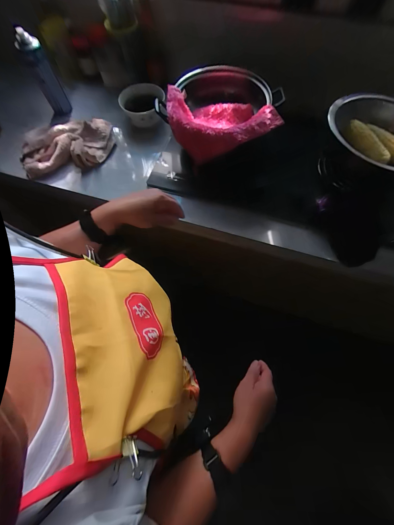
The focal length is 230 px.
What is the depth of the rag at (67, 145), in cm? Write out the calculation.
Endpoints: (20, 157), (115, 139)
True span ≈ 31.2 cm
Apparent span = √((115 - 20)² + (157 - 139)²) = 97 px
Depth = focal length × true span / apparent span = 230 × 31.2 / 97 = 74.0 cm
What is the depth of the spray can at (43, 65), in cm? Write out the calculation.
Endpoints: (17, 25), (68, 115)
True span ≈ 34.1 cm
Apparent span = √((68 - 17)² + (115 - 25)²) = 103 px
Depth = focal length × true span / apparent span = 230 × 34.1 / 103 = 76.1 cm
